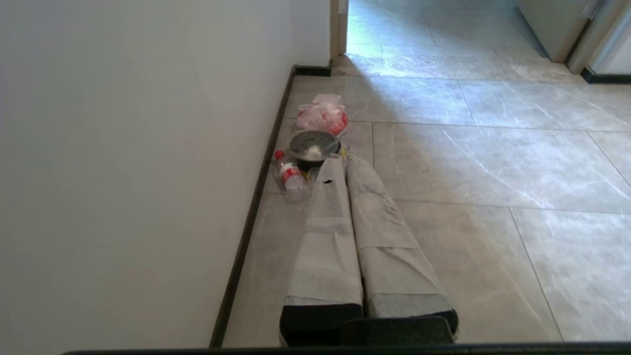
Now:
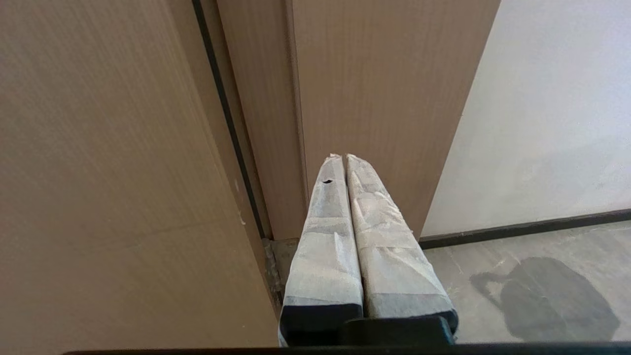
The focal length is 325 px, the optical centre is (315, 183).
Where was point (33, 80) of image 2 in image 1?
out of view
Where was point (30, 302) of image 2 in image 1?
out of view
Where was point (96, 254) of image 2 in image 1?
out of view
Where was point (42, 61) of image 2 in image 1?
out of view
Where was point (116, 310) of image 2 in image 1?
out of view
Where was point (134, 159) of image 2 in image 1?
out of view
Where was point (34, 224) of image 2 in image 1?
out of view
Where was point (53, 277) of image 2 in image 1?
out of view
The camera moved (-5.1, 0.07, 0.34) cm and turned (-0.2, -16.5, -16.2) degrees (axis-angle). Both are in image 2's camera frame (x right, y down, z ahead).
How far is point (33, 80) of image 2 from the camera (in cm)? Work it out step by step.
Same point in image 1: out of view, so can't triangulate
Depth ≈ 23.0 cm
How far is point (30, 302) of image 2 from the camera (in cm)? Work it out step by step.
Same point in image 1: out of view, so can't triangulate
Depth ≈ 43.7 cm
